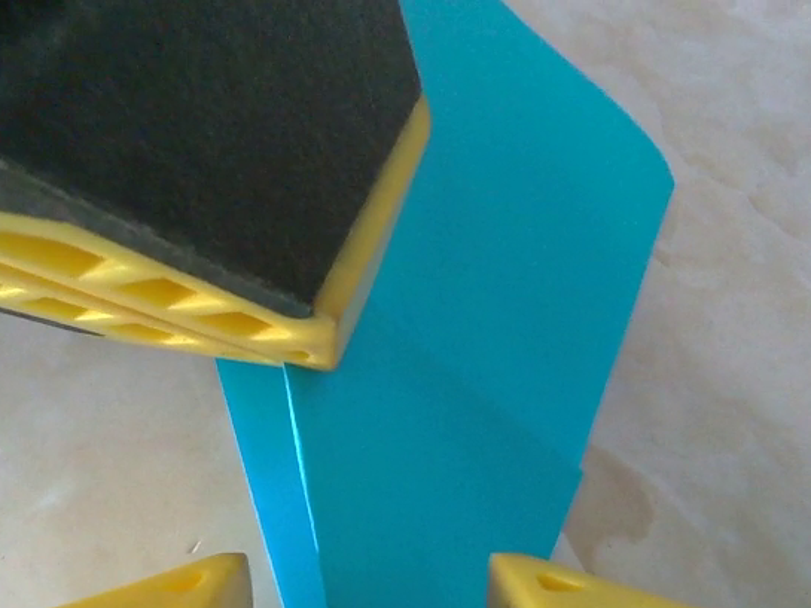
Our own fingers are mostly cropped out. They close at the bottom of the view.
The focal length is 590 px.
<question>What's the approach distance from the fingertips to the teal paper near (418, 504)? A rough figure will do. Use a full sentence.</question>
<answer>The teal paper near (418, 504) lies ahead of the gripper tips, along the gripper axis, by 2 centimeters.</answer>
